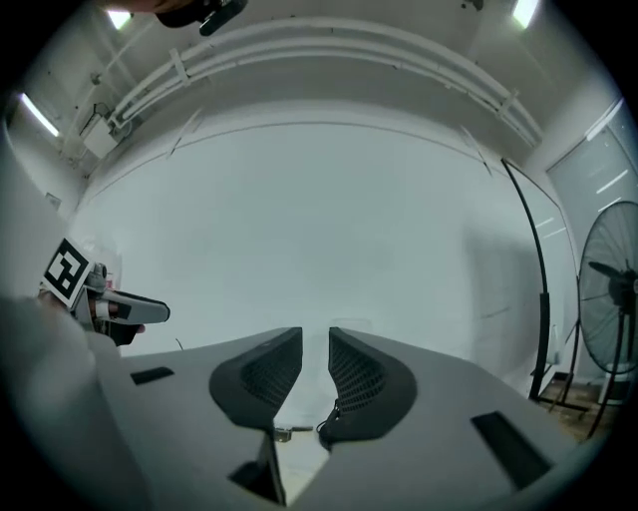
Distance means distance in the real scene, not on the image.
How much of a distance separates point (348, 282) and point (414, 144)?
3.204 ft

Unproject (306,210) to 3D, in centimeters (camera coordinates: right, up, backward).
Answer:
(-5.1, 17.0, -59.4)

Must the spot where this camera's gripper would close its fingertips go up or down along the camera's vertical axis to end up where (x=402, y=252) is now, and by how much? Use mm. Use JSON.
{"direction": "up", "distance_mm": 54}

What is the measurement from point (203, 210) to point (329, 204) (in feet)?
1.93

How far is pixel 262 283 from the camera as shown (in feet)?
1.67

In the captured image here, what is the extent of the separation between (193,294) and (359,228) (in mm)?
711

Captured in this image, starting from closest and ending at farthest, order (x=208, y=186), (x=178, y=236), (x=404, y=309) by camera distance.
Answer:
(x=404, y=309), (x=178, y=236), (x=208, y=186)

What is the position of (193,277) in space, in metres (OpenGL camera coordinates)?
(-0.511, -0.105, -0.506)

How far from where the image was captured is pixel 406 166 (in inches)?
26.84

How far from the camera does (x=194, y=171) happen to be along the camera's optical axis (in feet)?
2.24

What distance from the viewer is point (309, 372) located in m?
0.42

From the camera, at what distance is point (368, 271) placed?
523 mm

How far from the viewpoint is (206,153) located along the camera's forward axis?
2.378ft

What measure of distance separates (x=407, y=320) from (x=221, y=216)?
858mm

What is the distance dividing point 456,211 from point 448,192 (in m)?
0.12

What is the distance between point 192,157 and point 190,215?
0.52 m

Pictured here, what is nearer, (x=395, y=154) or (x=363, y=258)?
(x=363, y=258)

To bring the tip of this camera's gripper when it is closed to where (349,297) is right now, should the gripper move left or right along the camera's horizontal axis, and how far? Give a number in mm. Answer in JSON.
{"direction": "right", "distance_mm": 110}

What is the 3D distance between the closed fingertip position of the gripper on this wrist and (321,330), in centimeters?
41.3

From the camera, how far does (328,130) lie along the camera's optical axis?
2.481 ft

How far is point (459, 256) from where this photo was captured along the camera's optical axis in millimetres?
540

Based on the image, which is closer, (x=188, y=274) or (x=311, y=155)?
(x=188, y=274)

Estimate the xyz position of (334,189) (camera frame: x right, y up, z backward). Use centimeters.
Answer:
(6.6, 27.5, -62.5)

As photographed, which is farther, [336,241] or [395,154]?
[395,154]

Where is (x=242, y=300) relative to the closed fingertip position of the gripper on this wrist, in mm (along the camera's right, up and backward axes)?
(-265, -120, -382)

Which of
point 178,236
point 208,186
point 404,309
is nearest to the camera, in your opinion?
point 404,309

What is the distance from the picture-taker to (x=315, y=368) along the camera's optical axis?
42.5cm
